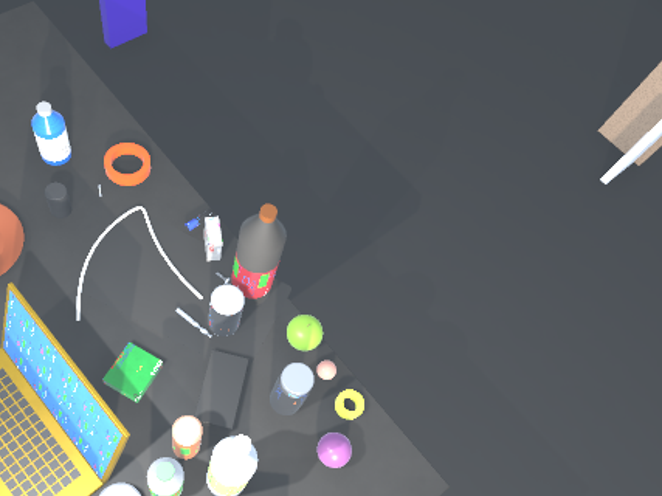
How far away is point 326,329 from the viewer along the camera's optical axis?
2.10 m

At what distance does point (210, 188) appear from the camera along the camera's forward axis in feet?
7.47

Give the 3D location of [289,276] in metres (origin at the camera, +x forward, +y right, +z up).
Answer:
(2.170, -0.148, -0.101)

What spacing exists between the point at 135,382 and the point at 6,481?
285mm

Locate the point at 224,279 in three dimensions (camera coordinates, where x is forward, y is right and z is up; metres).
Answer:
(1.337, -0.234, -0.069)

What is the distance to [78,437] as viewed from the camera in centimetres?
106.6

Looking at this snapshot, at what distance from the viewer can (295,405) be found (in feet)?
3.80

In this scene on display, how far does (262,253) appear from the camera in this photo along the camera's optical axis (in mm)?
1129

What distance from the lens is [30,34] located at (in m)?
1.56

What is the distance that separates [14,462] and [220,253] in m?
0.58

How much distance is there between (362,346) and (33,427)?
1205mm

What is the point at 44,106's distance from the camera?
4.187 feet

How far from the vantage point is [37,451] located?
3.522 feet

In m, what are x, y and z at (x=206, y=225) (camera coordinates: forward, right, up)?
(1.310, -0.265, 0.048)

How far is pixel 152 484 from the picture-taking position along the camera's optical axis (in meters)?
0.99
